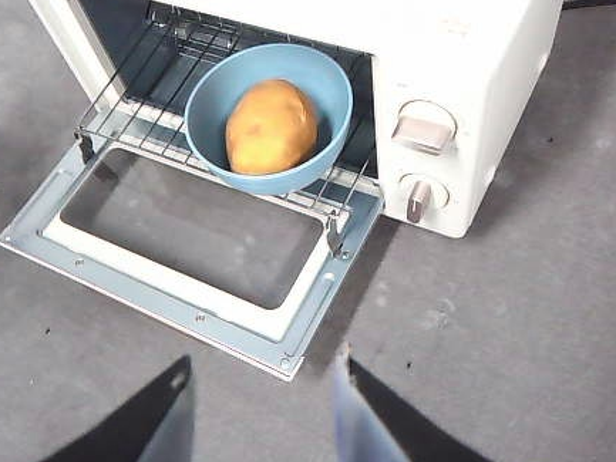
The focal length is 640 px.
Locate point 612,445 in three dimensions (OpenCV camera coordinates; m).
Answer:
(0.201, 0.143, 0.437)

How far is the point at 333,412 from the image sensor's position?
18.60 inches

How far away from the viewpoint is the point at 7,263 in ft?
1.89

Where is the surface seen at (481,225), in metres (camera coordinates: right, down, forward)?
(0.142, -0.004, 0.538)

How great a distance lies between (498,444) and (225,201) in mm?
303

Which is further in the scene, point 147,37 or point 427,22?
point 147,37

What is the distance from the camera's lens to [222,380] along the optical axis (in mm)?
496

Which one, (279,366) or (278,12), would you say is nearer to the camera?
(278,12)

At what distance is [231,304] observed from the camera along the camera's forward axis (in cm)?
50.7

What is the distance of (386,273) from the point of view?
1.729ft

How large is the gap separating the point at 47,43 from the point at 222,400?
0.48m

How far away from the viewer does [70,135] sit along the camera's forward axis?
0.65 m

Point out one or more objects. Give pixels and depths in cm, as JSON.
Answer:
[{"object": "door", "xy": [182, 243], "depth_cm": 56.7}, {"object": "bowl", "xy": [320, 81], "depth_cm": 47.0}, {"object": "orange-tan potato", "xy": [272, 127], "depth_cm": 45.5}]

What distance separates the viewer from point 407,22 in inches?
14.79

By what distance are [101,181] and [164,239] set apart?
0.10m

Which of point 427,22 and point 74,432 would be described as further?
point 74,432

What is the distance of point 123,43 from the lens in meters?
0.57

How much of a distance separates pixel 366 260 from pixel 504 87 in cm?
19.1
